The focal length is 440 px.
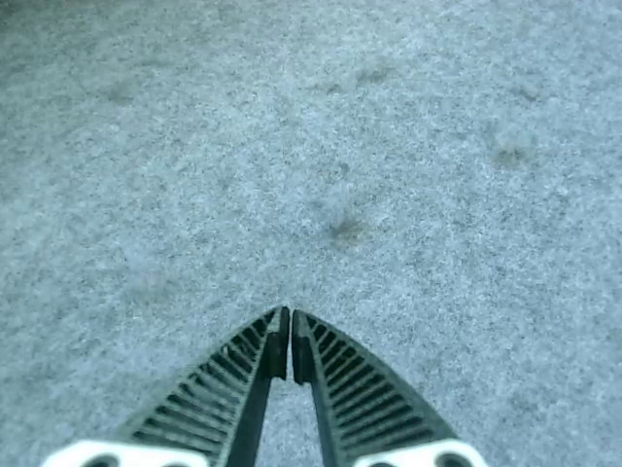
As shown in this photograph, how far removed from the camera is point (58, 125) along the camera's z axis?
0.810ft

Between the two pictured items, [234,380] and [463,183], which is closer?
[234,380]

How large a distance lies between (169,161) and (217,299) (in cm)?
8.6

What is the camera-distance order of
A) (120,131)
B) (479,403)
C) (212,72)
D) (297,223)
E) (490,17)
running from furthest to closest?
(490,17)
(212,72)
(120,131)
(297,223)
(479,403)

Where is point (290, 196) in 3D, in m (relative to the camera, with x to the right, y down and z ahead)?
(-0.016, -0.019, 0.220)

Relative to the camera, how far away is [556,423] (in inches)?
6.48

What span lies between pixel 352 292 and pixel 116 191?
0.130 meters

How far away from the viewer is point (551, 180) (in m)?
0.223

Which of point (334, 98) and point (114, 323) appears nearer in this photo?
point (114, 323)

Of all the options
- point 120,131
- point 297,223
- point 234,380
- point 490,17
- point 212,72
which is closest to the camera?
point 234,380

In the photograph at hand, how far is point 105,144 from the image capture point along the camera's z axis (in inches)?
9.40

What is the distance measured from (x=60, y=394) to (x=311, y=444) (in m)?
0.099

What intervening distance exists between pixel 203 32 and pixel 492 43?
0.188m

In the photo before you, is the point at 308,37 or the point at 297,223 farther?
the point at 308,37

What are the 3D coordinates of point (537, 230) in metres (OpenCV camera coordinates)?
(0.102, -0.002, 0.208)

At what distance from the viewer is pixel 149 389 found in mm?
171

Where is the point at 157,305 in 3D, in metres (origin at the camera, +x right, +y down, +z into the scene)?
(-0.071, 0.031, 0.189)

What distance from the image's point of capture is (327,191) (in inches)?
8.70

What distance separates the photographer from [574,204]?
0.216 m

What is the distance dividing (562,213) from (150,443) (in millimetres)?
205

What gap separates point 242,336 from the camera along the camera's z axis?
11.1 centimetres

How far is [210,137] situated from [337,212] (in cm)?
8.6

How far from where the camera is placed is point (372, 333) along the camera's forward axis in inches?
7.18
